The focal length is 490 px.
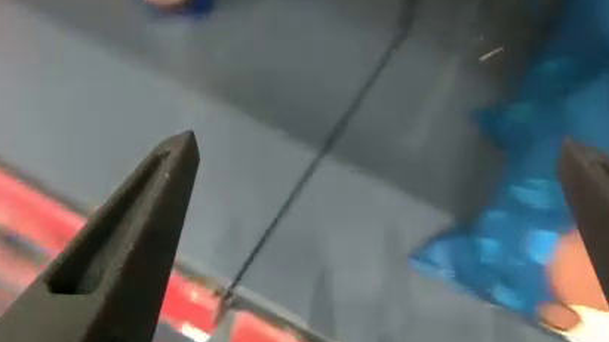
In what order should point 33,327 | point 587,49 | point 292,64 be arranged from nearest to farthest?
point 33,327, point 587,49, point 292,64

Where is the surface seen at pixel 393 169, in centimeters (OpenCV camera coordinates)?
(7.0, -0.1, 37.5)

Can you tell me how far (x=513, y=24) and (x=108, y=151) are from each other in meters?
0.344

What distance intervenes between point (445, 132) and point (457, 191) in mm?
56

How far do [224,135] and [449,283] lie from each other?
0.651ft

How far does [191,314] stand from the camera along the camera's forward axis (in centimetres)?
32.2

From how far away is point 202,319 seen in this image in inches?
12.59

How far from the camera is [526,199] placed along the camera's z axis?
0.275 meters

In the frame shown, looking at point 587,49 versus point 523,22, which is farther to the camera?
point 523,22

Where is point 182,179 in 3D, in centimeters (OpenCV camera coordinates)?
(-2.8, 0.2, 12.0)

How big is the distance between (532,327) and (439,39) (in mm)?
272

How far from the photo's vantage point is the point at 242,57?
429mm

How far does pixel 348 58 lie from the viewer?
43.6cm

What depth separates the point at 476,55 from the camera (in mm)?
447

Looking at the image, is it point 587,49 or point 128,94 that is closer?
point 587,49

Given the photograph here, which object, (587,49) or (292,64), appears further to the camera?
(292,64)

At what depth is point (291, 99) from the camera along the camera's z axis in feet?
1.334

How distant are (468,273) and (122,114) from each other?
0.279 metres

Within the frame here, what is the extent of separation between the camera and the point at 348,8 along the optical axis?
473 millimetres

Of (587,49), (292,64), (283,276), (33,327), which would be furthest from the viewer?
(292,64)

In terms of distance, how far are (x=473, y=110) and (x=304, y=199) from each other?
0.172 metres

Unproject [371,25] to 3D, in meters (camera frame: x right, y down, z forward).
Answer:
(0.065, -0.138, 0.460)

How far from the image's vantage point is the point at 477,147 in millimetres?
391
